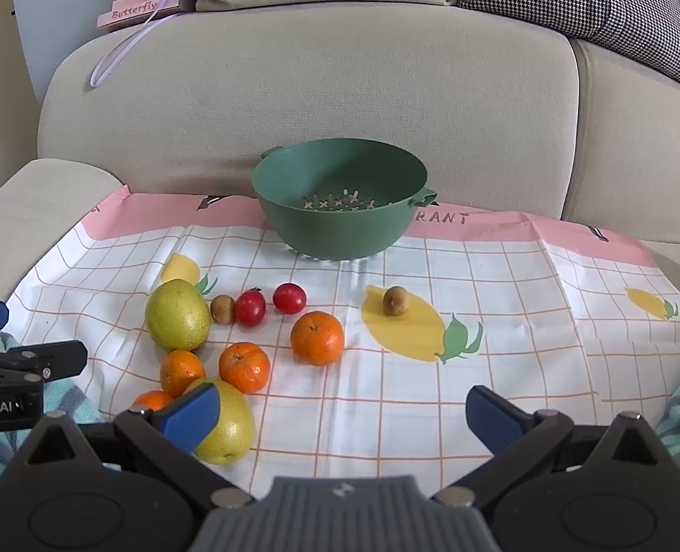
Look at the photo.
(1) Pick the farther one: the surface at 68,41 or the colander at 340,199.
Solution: The surface at 68,41.
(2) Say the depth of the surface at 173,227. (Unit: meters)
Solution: 0.475 meters.
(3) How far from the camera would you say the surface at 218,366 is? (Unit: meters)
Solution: 0.304 meters.
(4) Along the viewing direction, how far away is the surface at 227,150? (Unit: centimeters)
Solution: 53.7 centimeters.
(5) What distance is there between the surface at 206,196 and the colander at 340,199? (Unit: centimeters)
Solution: 20.8 centimeters.
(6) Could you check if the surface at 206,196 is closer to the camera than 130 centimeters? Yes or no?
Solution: Yes.
